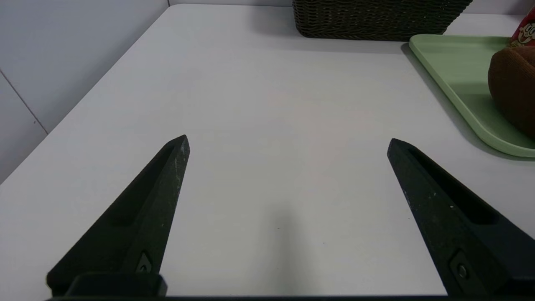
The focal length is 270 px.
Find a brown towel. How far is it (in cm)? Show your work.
Position in the image: (511, 71)
Endpoints: (511, 47), (511, 123)
Size in the image = 123 − 47 = 76 px
Physical size ≈ 7.7 cm
Distance from the camera = focal length × physical size / size in the image = 270 × 7.7 / 76 = 27.4 cm
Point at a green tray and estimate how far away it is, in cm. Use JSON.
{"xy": [454, 57], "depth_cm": 39.2}
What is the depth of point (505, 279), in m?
0.062
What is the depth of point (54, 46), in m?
0.284
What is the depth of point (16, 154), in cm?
24.7
